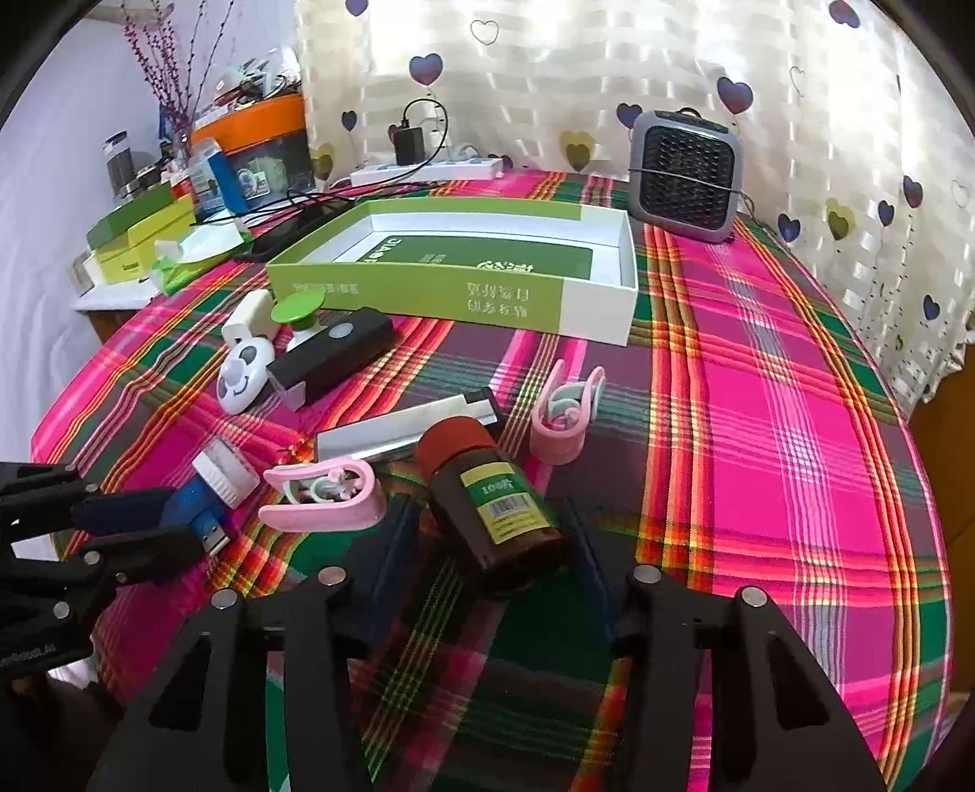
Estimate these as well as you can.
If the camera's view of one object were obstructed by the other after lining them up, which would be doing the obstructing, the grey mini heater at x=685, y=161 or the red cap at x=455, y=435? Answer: The red cap.
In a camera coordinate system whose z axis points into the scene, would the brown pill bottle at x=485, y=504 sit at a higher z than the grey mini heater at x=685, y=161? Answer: No.
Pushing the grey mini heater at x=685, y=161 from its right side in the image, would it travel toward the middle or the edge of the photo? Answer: The middle.
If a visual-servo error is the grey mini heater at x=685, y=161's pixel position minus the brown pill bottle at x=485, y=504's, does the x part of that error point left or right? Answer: Right.
